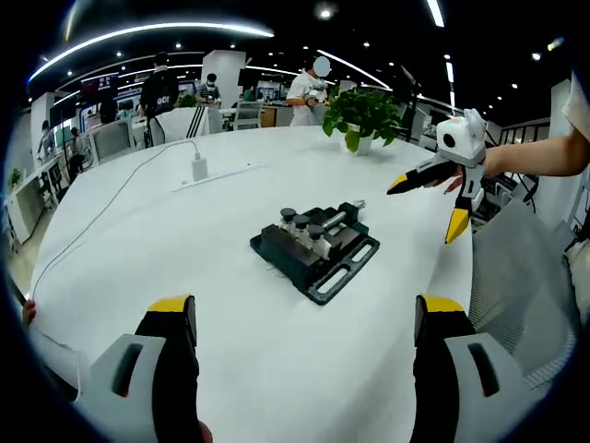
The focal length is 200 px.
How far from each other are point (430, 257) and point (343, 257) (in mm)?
165

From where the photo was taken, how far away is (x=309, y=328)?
0.565 feet

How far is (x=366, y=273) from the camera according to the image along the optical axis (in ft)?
0.794

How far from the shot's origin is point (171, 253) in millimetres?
228

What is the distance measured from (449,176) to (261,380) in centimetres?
36.1

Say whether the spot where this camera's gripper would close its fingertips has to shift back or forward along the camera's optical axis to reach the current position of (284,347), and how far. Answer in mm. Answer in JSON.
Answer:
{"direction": "forward", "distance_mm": 36}

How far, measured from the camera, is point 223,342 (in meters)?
0.145

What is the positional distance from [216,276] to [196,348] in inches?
3.73

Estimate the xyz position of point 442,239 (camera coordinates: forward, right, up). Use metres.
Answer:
(0.323, 0.286, -0.049)

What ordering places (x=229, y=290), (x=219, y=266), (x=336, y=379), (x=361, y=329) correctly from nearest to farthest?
(x=336, y=379) < (x=361, y=329) < (x=229, y=290) < (x=219, y=266)

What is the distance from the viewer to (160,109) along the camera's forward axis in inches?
57.74

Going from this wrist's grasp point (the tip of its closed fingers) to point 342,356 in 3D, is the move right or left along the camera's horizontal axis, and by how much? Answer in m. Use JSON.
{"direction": "right", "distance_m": 0.035}

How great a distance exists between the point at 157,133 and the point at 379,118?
105.6cm

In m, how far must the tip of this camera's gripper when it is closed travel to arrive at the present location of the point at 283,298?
0.094

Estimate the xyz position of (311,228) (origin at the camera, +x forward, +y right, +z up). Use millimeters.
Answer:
(212, 10, -14)

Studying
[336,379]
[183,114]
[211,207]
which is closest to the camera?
[336,379]

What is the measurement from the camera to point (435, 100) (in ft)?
13.719

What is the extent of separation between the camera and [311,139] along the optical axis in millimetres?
945

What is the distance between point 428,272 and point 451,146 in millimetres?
194

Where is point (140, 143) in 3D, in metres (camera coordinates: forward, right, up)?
(1.703, -2.020, 0.901)

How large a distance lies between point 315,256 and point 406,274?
5.80 inches

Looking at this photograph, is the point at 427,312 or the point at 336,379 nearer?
the point at 427,312

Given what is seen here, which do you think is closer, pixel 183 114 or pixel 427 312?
pixel 427 312

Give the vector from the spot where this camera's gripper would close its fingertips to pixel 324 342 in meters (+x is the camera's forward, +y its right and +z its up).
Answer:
(0.043, 0.019, -0.064)

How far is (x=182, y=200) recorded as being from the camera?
34.7 cm

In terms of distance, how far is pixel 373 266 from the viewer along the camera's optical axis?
0.254m

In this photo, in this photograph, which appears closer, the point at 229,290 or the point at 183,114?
the point at 229,290
